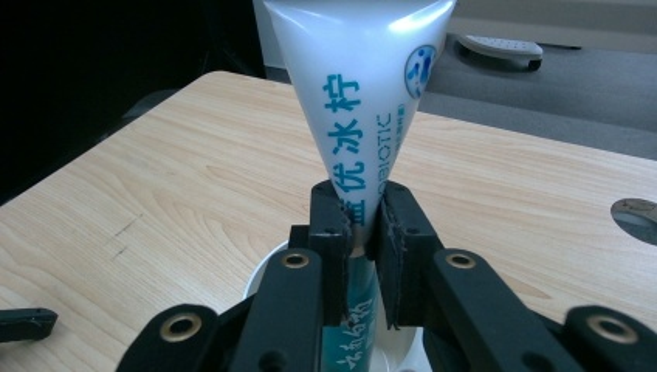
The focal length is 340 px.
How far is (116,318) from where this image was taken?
24.6 centimetres

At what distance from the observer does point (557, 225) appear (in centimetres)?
27.3

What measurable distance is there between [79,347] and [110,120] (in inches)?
52.37

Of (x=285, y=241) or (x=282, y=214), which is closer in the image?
(x=285, y=241)

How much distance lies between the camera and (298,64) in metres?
0.068

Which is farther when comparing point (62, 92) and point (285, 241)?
point (62, 92)

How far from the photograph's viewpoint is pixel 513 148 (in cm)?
34.4

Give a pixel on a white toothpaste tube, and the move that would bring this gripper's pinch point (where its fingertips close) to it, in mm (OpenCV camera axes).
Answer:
[364,101], offset (-1, -24, -44)

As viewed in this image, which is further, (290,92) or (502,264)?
(290,92)

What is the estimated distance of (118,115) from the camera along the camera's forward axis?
1.338 m

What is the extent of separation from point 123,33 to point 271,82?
106.0 cm

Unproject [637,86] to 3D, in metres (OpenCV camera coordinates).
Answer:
(1.362, -0.438, 1.473)

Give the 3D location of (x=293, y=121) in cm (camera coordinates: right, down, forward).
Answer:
(-4.2, -7.8, 41.0)

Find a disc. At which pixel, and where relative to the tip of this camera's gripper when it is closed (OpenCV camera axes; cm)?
(639, 211), offset (25.4, 1.5, 17.0)

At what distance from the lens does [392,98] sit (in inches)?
2.71

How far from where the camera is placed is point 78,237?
11.97 inches

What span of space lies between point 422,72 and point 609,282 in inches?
10.30

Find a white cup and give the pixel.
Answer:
(257, 275)

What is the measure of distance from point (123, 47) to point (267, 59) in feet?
2.149

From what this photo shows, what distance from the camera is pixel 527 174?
1.036 feet
